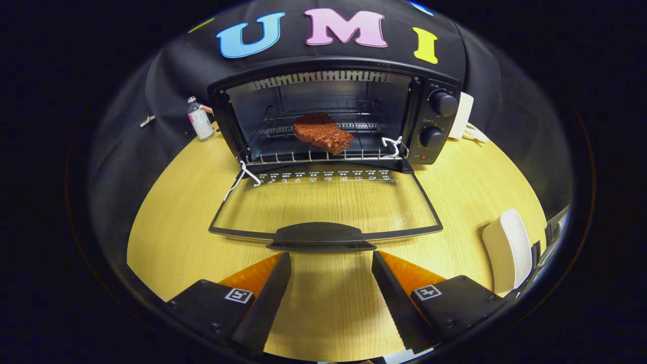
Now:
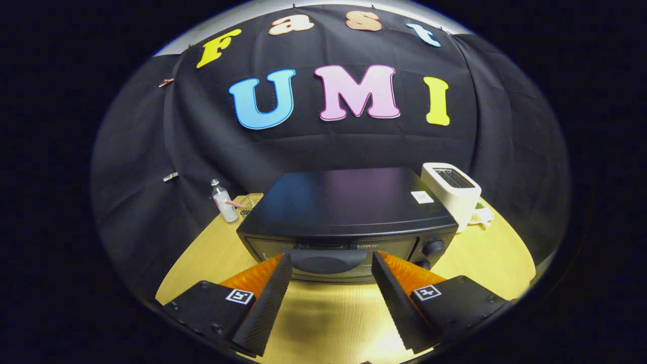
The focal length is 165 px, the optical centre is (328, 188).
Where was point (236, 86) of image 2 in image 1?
[224, 31]
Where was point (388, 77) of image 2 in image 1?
[377, 19]
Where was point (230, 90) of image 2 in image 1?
[218, 35]
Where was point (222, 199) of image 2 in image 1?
[197, 112]
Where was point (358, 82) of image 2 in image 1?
[346, 19]
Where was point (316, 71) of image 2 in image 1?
[306, 11]
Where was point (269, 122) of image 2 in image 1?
[253, 50]
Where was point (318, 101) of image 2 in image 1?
[305, 32]
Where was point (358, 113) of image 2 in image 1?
[344, 40]
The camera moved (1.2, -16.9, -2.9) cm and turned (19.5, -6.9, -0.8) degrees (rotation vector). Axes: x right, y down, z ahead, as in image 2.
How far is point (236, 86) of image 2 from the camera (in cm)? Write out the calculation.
Same point in image 1: (224, 31)
Lens distortion: too large to triangulate
Depth by eye: about 53.0 cm
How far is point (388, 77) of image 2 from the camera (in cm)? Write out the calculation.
Same point in image 1: (377, 19)
Lens distortion: too large to triangulate
Depth by eye: about 52.8 cm
